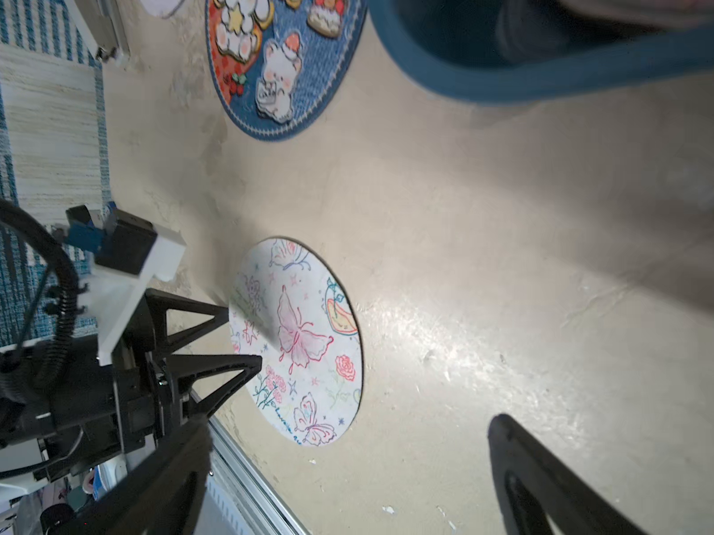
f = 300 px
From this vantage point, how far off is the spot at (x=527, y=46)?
127 millimeters
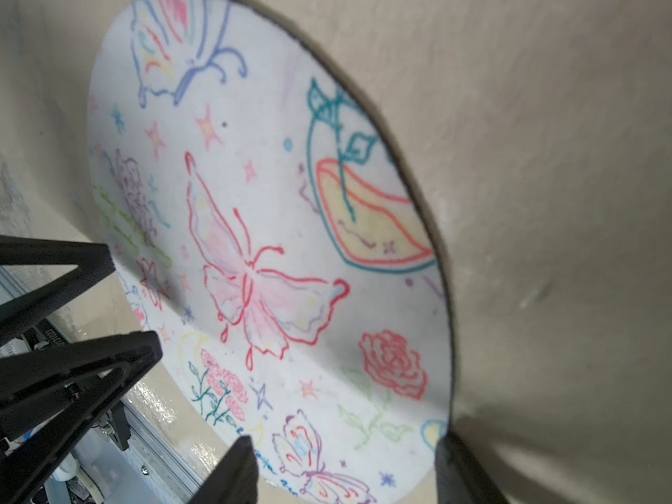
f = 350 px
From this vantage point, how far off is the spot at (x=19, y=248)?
162 millimeters
